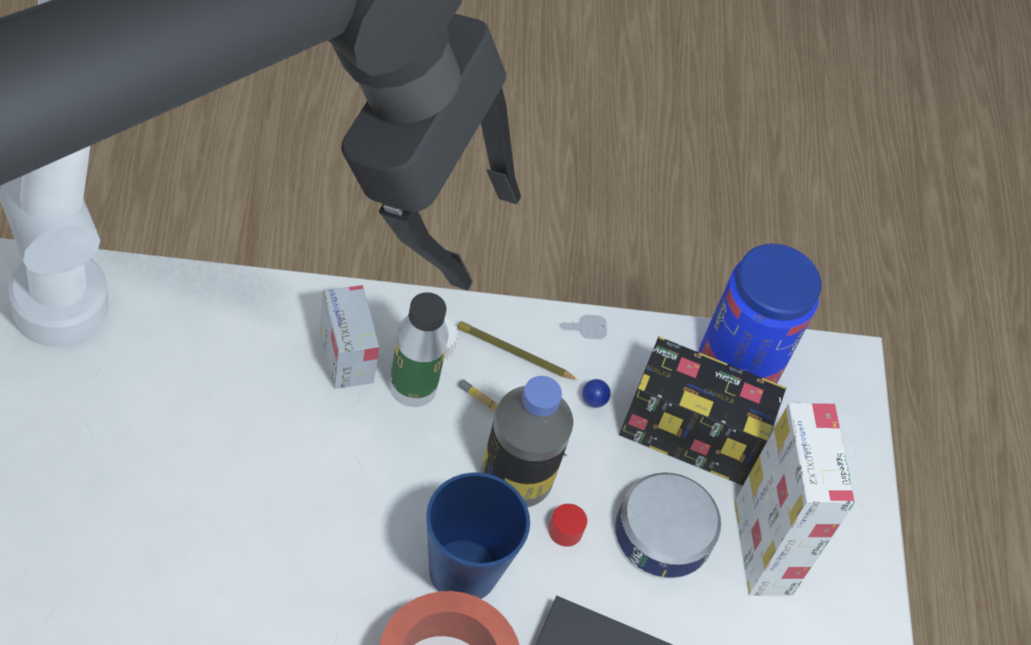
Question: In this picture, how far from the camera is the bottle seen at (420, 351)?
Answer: The bottle seen at (420, 351) has a depth from the camera of 1.42 m.

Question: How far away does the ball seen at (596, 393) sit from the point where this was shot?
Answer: The distance from the camera to the ball seen at (596, 393) comes out to 1.50 m.

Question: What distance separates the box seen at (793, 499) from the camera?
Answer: The camera is separated from the box seen at (793, 499) by 1.33 m.

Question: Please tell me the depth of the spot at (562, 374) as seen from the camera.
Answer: The estimated depth of the spot at (562, 374) from the camera is 1.52 m.

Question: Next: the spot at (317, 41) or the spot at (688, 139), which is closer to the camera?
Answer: Checking the spot at (317, 41) against the spot at (688, 139), the one with less depth is the spot at (317, 41).

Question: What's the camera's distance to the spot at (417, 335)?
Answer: The camera is separated from the spot at (417, 335) by 1.41 m.

